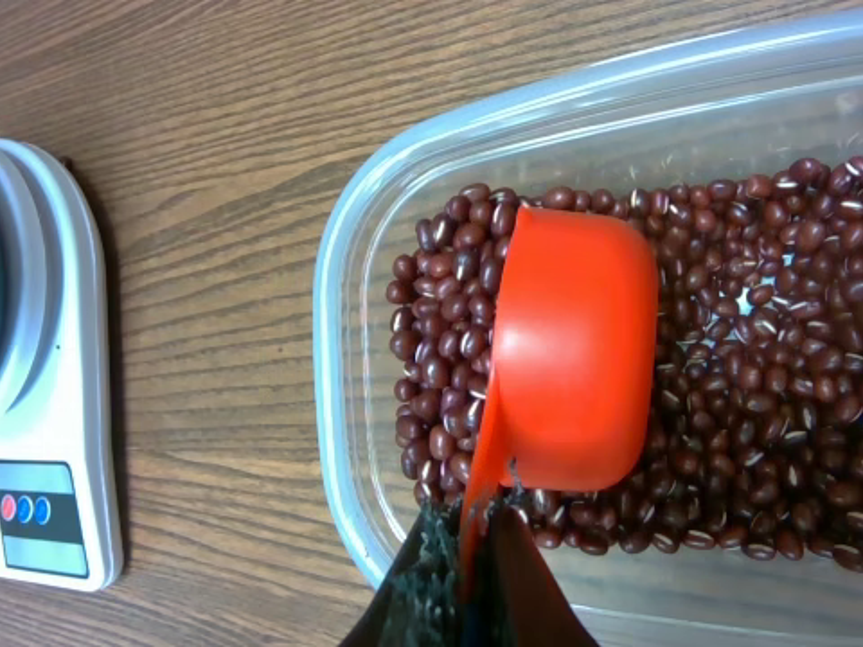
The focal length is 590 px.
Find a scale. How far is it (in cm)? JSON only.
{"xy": [15, 502], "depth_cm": 28.2}
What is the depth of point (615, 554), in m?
0.180
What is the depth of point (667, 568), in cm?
17.4
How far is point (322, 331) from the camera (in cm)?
13.6
